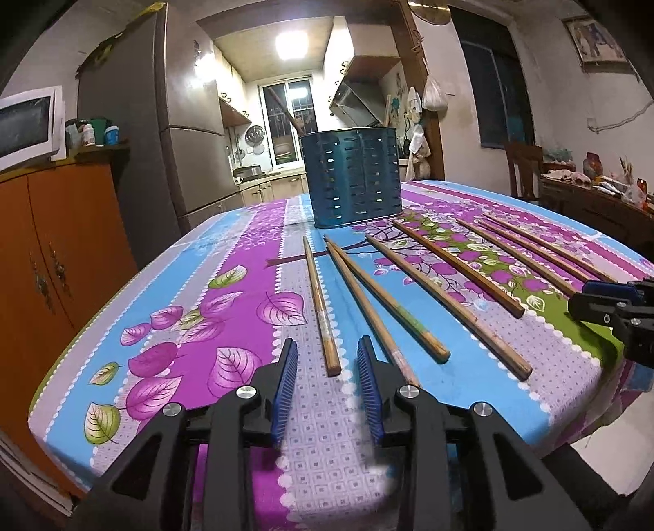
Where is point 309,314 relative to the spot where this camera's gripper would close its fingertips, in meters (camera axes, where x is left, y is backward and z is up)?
(0.011, -0.045, 0.009)

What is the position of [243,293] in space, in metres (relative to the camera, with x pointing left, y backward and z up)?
(0.075, -0.220, -0.013)

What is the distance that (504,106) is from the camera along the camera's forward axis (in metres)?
1.30

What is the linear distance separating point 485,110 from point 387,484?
2153mm

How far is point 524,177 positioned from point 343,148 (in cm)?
200.0

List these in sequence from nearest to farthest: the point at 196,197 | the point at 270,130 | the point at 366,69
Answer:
the point at 196,197 < the point at 366,69 < the point at 270,130

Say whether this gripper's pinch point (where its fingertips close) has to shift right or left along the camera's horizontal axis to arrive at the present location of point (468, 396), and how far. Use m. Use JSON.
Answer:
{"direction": "right", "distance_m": 0.066}

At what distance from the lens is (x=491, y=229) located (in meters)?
0.27

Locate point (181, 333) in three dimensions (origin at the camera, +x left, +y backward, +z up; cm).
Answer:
(11.5, -17.4, -4.4)

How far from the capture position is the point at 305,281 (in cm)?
22.4

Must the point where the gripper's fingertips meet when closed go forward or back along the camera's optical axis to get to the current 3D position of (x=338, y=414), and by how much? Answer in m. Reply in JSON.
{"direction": "back", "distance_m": 0.030}

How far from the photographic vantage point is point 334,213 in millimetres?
353

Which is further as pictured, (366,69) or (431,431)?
(366,69)

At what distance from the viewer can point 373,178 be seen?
34.1 cm

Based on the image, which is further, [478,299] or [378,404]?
[478,299]

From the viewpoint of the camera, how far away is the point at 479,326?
4.94 inches

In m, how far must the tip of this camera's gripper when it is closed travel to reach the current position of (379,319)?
0.04

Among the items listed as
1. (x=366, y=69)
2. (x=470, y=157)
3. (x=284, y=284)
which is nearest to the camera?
(x=284, y=284)

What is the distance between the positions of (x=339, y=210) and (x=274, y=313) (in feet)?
0.71

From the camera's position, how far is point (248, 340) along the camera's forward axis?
158mm

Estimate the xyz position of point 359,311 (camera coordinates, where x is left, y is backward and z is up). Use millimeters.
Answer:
(-23, -171, -23)

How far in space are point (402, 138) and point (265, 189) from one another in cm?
153.5

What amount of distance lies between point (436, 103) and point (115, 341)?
1772mm

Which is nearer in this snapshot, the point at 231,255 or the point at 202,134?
the point at 231,255

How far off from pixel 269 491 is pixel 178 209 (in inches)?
37.89

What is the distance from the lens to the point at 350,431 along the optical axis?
0.301ft

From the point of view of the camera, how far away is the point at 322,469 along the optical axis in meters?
0.08
